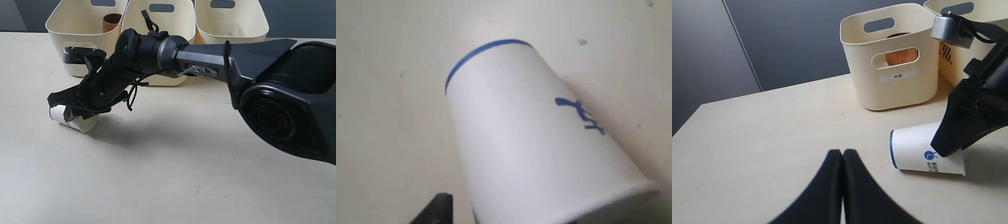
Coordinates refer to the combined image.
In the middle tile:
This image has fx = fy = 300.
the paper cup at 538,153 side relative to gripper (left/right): right
